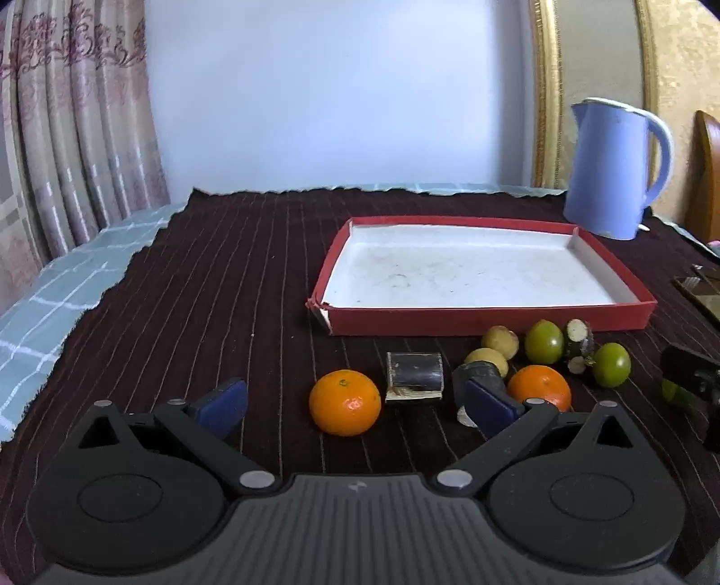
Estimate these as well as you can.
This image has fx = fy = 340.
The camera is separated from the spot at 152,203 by 104 cm.
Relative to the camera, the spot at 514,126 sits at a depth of 77 cm.
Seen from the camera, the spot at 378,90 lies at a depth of 79 cm.
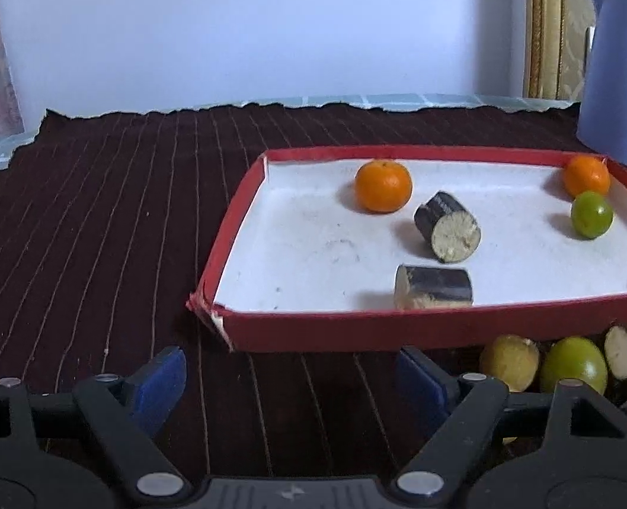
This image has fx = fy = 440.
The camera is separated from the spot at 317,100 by 61 cm.
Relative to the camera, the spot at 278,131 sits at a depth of 49 cm.
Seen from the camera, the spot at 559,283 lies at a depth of 24 cm.
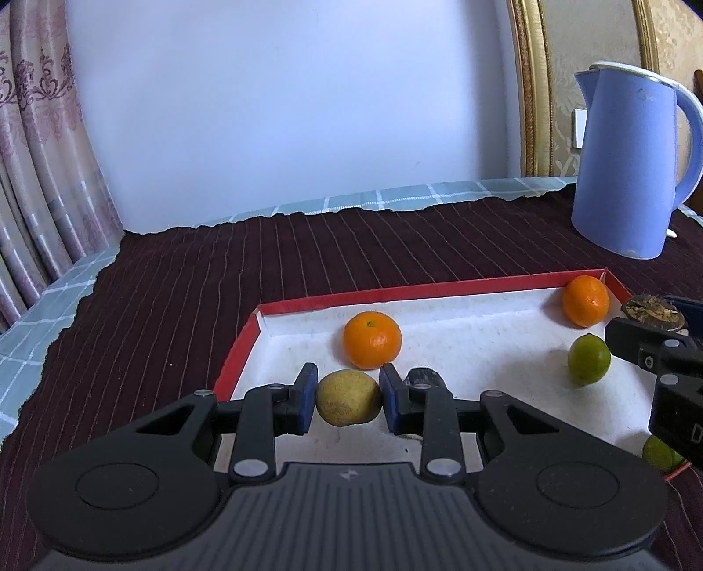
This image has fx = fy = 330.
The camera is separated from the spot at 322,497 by 5 cm.
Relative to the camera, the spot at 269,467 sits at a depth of 6 cm.
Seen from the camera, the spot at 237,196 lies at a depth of 82 cm.
